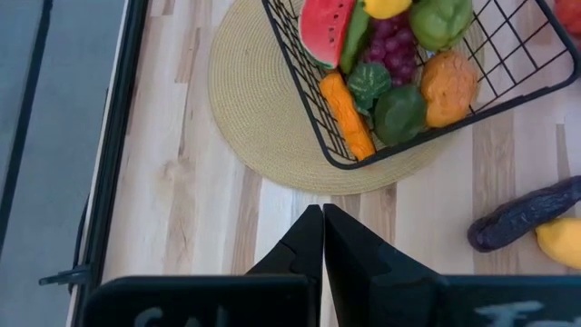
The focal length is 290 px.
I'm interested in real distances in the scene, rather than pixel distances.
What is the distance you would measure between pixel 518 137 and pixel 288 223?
0.301 metres

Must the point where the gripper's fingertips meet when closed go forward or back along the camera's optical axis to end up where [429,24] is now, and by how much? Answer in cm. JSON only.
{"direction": "forward", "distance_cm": 18.6}

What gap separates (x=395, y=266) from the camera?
0.061 metres

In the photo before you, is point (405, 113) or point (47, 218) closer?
point (405, 113)

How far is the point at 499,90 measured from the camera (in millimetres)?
362

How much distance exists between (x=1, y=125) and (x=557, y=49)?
2.315 meters

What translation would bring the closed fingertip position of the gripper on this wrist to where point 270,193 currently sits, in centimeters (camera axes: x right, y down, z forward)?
(-4.1, 1.8, 28.6)

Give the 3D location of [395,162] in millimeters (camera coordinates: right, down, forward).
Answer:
(129, -5, 371)

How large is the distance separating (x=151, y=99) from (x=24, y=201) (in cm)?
161.9

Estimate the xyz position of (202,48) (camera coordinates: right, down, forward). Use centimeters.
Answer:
(-13.9, -18.1, 45.0)

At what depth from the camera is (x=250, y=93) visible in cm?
42.2

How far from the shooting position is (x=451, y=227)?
1.143 feet

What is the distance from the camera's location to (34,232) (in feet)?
4.856

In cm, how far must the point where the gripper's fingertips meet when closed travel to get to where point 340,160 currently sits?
28.0

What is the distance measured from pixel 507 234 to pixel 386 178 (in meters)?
0.138

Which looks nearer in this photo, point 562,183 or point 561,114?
point 562,183

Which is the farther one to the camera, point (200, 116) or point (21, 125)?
point (21, 125)

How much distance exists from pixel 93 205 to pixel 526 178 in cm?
57.2

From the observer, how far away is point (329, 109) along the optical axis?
0.390 meters

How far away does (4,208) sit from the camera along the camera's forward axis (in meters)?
1.533

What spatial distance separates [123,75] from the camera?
448mm

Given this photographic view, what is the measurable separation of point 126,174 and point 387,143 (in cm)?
37.5

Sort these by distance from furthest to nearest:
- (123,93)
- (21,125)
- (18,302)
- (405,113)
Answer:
(21,125), (18,302), (123,93), (405,113)

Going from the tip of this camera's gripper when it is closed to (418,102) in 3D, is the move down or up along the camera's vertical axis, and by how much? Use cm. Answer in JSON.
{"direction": "up", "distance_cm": 8.9}

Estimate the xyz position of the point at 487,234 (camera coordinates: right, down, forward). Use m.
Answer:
(0.209, 0.074, 0.314)

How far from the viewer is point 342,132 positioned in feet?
1.196

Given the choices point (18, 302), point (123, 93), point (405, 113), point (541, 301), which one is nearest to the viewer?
point (541, 301)
